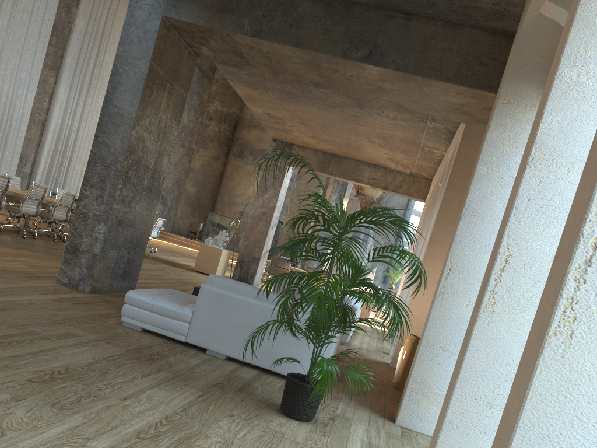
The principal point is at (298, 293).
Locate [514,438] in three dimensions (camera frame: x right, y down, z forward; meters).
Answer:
(0.58, 0.39, 1.38)

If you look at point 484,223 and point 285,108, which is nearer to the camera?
point 484,223

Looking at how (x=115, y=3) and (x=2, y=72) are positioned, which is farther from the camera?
(x=115, y=3)

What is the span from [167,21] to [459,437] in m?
5.62

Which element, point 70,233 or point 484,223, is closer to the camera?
point 484,223

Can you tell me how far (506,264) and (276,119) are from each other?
32.4 feet

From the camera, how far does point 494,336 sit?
230 centimetres

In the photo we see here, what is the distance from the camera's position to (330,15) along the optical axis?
5.46 m

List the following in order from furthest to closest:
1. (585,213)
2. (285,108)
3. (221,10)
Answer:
(285,108) → (221,10) → (585,213)

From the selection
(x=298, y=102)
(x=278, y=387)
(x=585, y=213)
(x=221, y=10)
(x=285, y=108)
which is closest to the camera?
(x=585, y=213)

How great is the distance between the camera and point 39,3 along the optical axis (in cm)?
1472

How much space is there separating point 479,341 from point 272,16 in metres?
4.70

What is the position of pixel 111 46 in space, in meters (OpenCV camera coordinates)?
(-6.70, -8.83, 18.38)

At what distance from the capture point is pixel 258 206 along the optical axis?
44.3 ft

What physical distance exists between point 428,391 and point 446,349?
380 mm

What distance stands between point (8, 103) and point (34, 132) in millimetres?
1632

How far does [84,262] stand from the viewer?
599 cm

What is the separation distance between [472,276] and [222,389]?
7.18ft

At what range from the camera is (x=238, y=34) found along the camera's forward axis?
5641 millimetres

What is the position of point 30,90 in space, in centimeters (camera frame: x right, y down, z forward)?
(-802, -606, 1534)

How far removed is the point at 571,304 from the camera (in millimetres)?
1345

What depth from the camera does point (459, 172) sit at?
6.96 meters

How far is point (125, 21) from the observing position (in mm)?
5832
